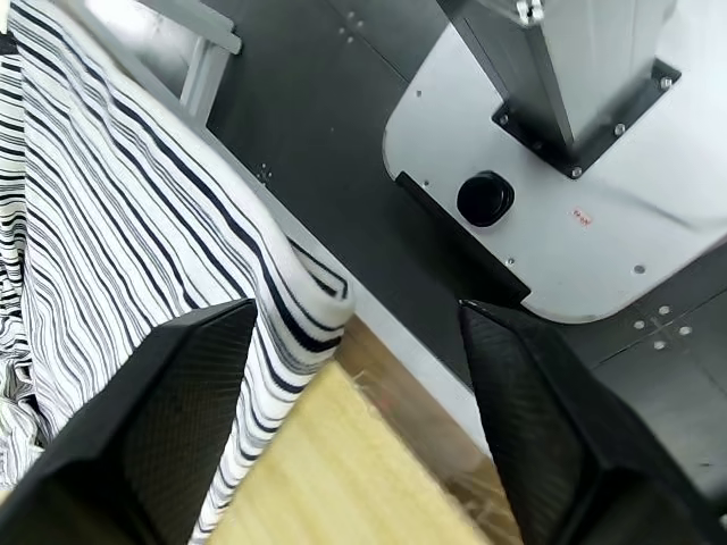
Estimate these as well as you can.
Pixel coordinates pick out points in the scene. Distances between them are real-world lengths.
The segment joining the point at (615, 190) and the point at (529, 170) has a length of 11.2 centimetres.
Going straight from the point at (533, 55) to the point at (540, 187) covers 30.1 centimetres.
Comparing how far the point at (61, 91) and the point at (633, 260) are from the camera, the farther is the point at (633, 260).
